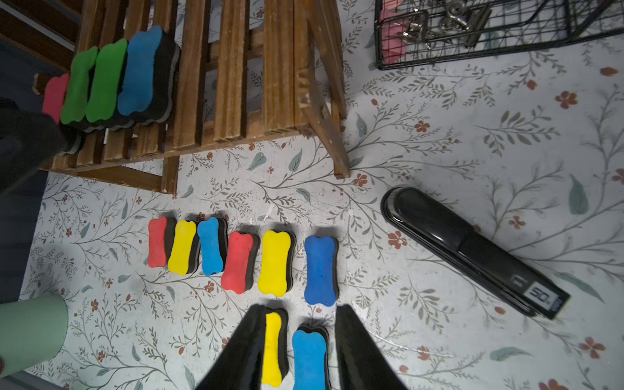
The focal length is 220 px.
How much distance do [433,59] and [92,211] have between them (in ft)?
2.027

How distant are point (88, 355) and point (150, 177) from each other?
0.302 metres

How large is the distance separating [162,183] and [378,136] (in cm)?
33.2

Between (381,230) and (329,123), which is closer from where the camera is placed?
(329,123)

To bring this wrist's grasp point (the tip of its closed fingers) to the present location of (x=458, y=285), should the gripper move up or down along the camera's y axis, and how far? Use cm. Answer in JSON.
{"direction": "down", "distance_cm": 3.8}

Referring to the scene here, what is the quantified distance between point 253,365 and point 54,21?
1.265 feet

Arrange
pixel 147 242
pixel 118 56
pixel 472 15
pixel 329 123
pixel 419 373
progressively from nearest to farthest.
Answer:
pixel 329 123 → pixel 118 56 → pixel 419 373 → pixel 472 15 → pixel 147 242

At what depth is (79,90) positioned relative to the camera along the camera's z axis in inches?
7.91

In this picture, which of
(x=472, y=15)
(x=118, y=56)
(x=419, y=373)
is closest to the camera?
(x=118, y=56)

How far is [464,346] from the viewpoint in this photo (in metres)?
0.210

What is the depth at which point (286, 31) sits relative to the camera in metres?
0.156

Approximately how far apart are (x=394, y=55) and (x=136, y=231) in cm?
46.8

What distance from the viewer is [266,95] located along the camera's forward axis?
15.2 centimetres

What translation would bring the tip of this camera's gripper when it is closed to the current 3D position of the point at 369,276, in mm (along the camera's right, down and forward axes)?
(76, 39, 153)

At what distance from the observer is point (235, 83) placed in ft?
0.538

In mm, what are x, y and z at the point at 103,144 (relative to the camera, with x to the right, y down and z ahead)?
(-197, -44, 218)

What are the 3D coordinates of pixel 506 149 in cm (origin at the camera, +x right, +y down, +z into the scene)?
(21.2, -4.0, 22.6)

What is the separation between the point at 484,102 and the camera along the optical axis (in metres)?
0.240

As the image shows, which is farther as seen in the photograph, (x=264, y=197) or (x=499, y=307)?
(x=264, y=197)

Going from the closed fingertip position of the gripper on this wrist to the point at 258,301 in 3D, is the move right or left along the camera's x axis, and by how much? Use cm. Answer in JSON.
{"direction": "left", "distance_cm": 5.7}

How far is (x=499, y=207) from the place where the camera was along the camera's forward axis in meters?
0.220

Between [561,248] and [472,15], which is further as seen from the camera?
[472,15]

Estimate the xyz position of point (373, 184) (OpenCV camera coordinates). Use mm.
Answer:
(87, -7, 264)

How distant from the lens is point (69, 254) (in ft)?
1.398

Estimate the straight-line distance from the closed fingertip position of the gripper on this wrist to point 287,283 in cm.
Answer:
17.3

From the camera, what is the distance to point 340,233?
26.6 cm

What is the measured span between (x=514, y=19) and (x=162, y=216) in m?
0.533
